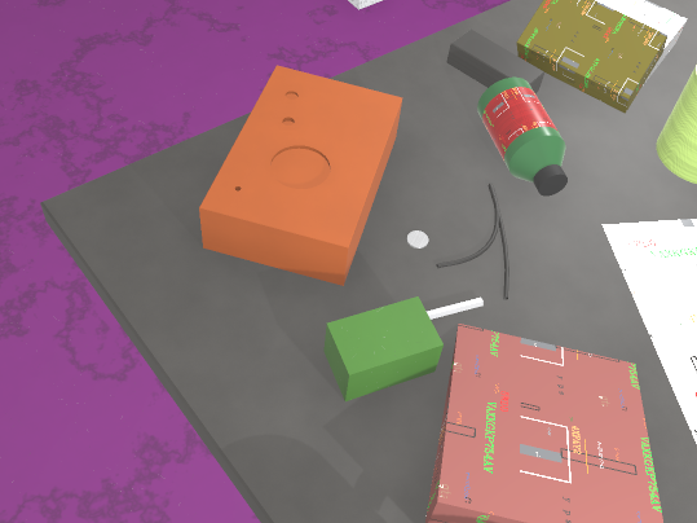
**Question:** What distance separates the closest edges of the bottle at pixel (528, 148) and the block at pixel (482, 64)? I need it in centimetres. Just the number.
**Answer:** 1.5

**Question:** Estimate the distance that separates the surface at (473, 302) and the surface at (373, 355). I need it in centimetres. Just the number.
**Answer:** 12.4

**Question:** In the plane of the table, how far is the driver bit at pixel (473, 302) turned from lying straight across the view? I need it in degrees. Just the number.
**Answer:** 19

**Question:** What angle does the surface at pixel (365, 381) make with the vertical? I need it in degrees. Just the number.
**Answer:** 0

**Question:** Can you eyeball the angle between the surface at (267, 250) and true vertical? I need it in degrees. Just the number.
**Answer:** 0

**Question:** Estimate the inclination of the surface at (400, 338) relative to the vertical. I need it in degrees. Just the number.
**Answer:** 90

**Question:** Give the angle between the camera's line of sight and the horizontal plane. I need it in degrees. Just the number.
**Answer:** 53

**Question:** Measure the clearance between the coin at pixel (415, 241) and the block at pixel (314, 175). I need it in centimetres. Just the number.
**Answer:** 4.0

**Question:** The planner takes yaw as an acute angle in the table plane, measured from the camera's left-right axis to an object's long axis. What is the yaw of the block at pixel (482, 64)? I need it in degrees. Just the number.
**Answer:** 41

